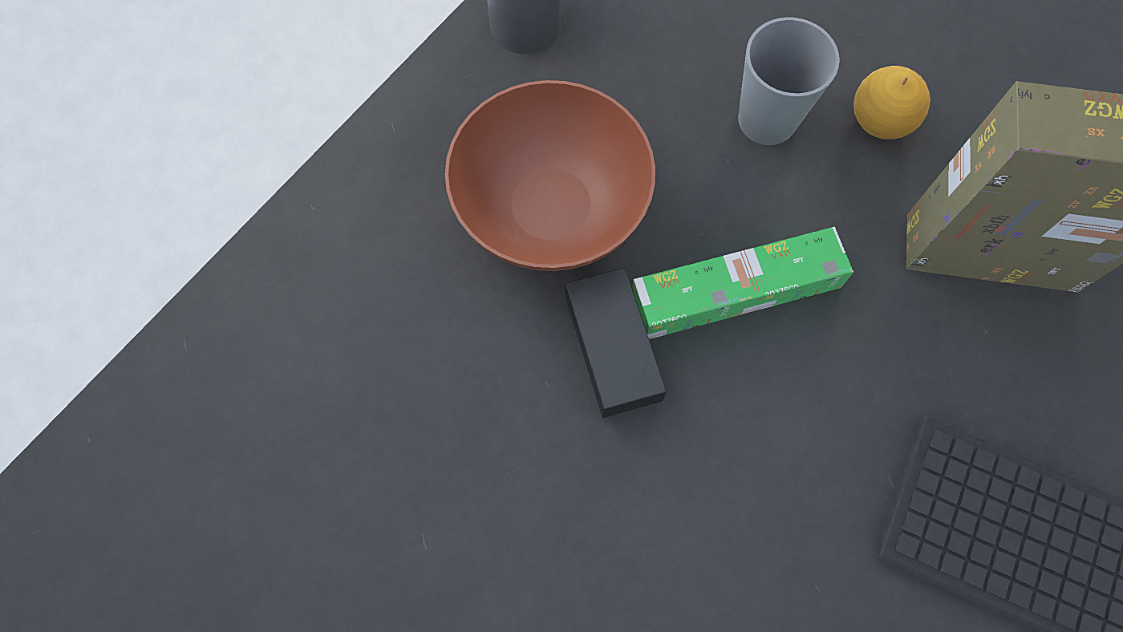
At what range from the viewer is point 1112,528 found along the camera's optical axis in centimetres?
76.0

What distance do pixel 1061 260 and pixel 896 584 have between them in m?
0.312

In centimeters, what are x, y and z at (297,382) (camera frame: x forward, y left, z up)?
(81.7, 23.5, -5.9)

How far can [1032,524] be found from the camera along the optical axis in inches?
29.95

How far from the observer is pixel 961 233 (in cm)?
77.3

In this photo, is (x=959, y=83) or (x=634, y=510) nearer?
(x=634, y=510)

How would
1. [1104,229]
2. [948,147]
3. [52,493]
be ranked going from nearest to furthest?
[1104,229]
[52,493]
[948,147]

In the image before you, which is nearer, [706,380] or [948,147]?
[706,380]

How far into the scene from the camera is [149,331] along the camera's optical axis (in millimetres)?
832

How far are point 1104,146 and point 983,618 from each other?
1.258 feet

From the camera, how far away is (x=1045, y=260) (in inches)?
31.34

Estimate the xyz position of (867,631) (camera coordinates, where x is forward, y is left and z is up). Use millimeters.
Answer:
(749, -249, -257)

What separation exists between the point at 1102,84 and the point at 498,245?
0.628 meters

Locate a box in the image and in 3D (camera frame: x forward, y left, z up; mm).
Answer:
(741, 282), at (808, -158, 29)

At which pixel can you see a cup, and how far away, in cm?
(785, 69), 87.6 cm

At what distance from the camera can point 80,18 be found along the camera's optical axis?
2.077 m

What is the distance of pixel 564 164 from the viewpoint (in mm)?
884

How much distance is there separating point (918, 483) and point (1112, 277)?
28.6 cm

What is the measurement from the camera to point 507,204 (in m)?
0.870
